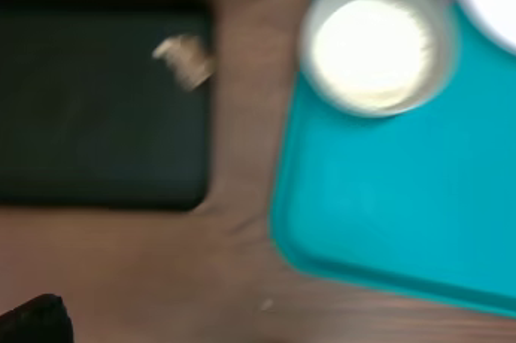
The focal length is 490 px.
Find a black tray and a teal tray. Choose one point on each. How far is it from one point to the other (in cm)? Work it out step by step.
Black tray: at (39, 117), depth ≈ 42.2 cm
Teal tray: at (464, 203), depth ≈ 41.7 cm
Difference in the image plane ≈ 37.7 cm
Depth difference = 42.2 − 41.7 = 0.5 cm
Distance = √(difference in the image plane² + depth difference²) = √(37.7² + 0.5²) = 37.7 cm
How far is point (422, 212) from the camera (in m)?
0.42
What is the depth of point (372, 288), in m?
0.41
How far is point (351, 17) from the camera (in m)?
0.42
